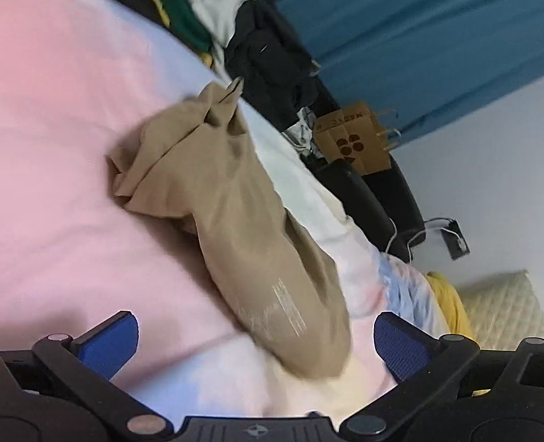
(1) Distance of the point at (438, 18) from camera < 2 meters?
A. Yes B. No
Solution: A
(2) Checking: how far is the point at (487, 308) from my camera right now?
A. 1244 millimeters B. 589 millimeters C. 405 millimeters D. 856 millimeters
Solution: A
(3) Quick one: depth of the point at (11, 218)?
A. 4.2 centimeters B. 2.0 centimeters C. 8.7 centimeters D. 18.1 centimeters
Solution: D
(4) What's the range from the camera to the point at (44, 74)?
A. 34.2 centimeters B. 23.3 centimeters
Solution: B
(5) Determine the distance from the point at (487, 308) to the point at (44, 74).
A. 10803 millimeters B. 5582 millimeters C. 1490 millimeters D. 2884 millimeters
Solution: C
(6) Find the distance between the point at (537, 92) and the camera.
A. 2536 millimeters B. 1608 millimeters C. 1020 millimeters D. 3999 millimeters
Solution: B
